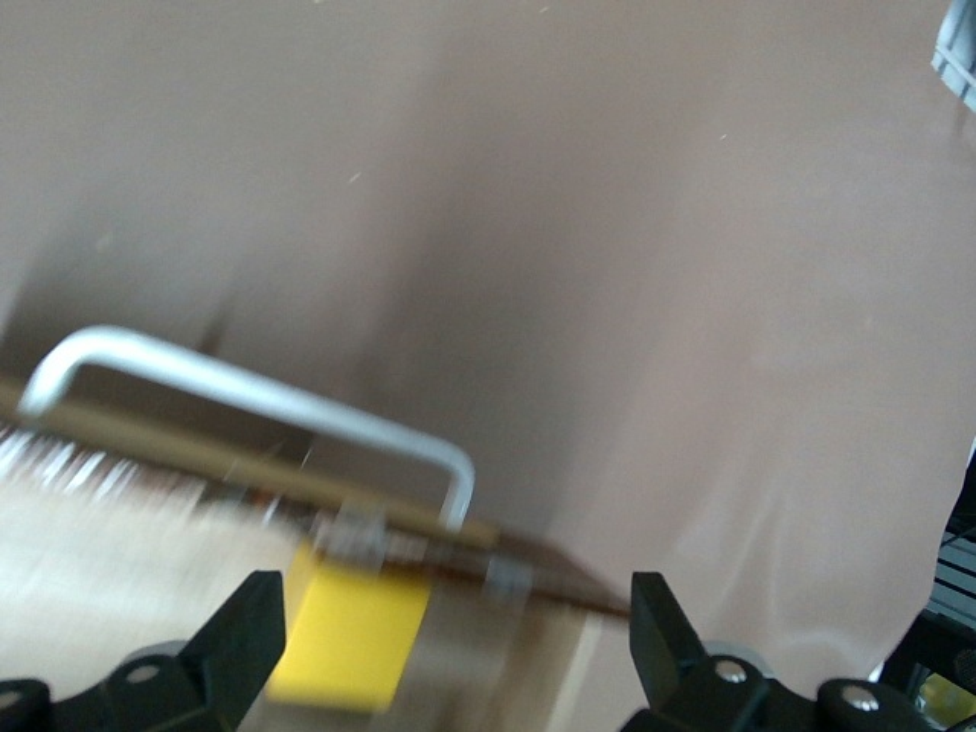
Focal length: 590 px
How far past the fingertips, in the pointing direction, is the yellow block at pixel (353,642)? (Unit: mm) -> about 80 millimeters
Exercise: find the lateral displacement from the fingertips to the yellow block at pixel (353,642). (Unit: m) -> left by 0.05 meters
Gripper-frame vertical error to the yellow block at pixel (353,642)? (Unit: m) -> down by 0.06 meters
